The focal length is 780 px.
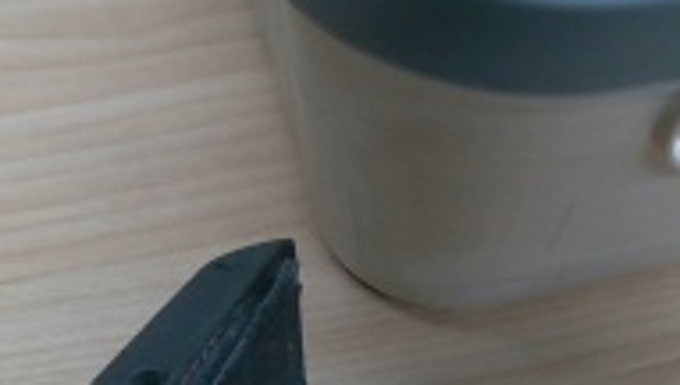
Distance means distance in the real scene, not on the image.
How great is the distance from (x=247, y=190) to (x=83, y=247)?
0.118ft

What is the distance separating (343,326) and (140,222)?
0.050m

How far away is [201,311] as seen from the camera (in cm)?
8.4

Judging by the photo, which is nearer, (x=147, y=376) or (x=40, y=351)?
(x=147, y=376)

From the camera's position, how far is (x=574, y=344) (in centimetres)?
15.9

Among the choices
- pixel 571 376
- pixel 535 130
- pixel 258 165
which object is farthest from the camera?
pixel 258 165

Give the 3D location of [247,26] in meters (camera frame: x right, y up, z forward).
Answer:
(-0.023, 0.043, 0.215)

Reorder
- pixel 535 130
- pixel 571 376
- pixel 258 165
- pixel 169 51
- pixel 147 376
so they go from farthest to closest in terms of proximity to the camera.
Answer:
pixel 169 51 > pixel 258 165 > pixel 571 376 > pixel 535 130 > pixel 147 376

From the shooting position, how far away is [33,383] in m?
0.155

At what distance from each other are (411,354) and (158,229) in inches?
2.42

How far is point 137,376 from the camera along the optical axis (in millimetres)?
72

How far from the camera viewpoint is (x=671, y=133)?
112 millimetres

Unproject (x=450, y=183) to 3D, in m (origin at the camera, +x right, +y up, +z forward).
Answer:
(0.017, 0.001, 0.118)

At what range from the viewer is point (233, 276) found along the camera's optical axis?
93 mm

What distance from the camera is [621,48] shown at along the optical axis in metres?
0.087

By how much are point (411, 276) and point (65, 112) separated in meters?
0.096

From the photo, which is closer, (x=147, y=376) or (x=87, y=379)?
(x=147, y=376)

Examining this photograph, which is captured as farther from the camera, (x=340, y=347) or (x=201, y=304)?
(x=340, y=347)

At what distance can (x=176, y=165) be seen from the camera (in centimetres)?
18.6

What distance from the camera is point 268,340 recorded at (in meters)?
0.089

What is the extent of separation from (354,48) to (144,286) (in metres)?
0.091

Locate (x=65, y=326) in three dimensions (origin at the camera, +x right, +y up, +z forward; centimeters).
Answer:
(-5.3, -2.7, 16.2)

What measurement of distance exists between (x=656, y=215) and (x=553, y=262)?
0.86 inches
